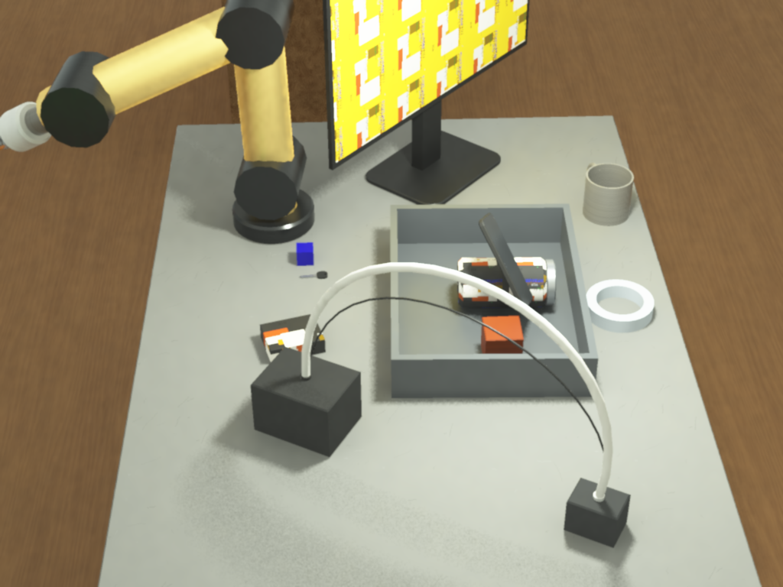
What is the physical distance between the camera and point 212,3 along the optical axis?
14.997 feet

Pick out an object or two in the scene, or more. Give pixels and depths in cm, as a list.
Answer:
- monitor (410, 79): 235.7 cm
- block (305, 254): 229.3 cm

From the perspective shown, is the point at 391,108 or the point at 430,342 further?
the point at 391,108

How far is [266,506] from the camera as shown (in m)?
1.874

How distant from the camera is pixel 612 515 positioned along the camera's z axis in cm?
178.1

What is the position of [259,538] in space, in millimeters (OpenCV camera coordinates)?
(-175, 324, 1828)

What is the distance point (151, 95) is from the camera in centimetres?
216.7

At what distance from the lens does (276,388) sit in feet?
6.331

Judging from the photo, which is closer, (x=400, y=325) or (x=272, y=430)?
(x=272, y=430)

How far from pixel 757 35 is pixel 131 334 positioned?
230.0 centimetres

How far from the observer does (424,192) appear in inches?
97.01

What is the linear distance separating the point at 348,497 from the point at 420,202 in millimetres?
716

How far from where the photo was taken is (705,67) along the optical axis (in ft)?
13.797

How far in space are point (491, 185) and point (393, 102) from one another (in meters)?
0.270

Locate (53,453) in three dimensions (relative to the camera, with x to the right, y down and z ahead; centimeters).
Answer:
(-70.7, 33.6, 289.4)

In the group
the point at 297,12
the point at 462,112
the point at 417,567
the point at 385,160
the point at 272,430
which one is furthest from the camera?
the point at 462,112

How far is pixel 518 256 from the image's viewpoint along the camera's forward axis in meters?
2.321

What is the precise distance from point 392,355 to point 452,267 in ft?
1.096
